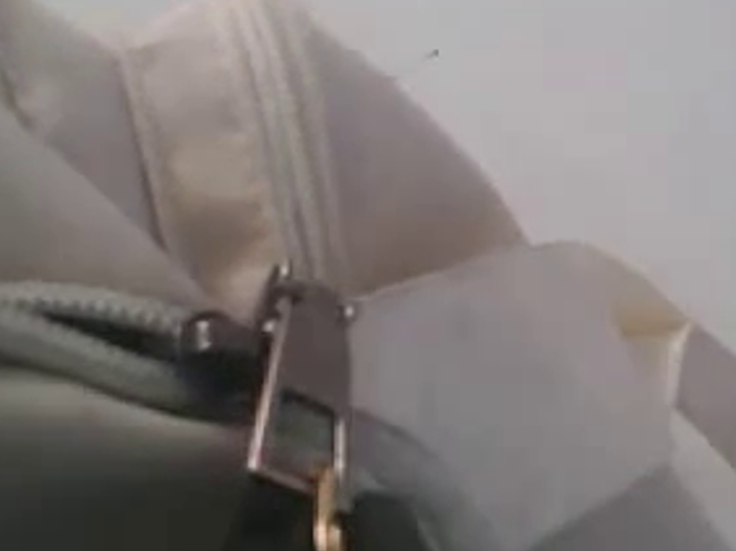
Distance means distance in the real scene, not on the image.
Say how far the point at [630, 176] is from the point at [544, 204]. Approx. 24 millimetres
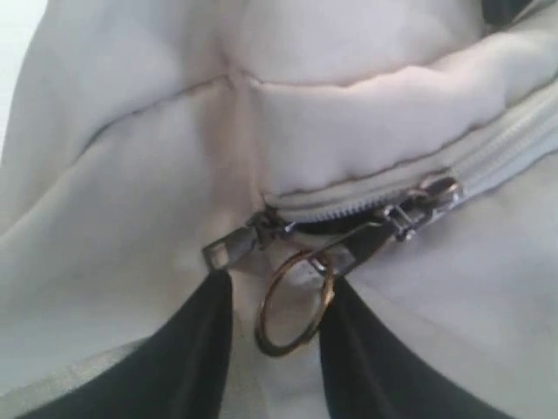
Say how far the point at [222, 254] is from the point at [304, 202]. Approx. 31 millimetres
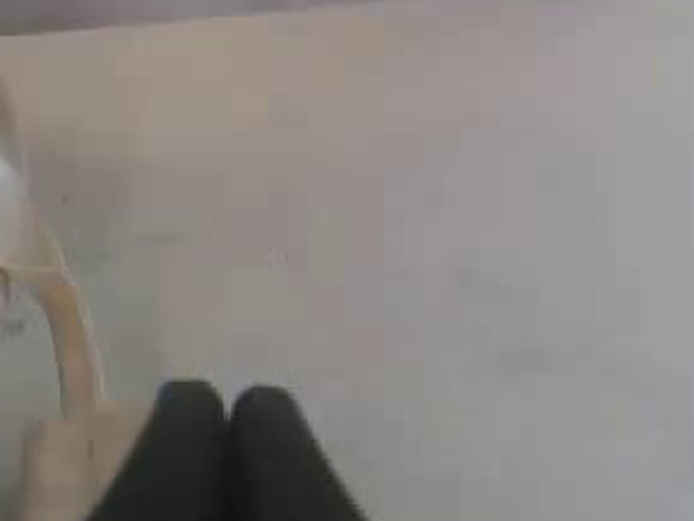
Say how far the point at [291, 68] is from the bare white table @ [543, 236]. Approx. 225 millimetres
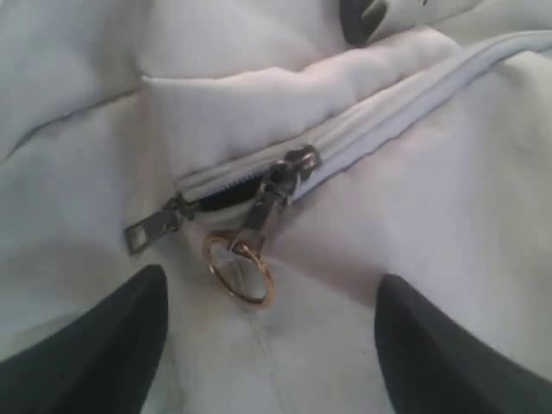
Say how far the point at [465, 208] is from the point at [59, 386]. Approx. 117 millimetres
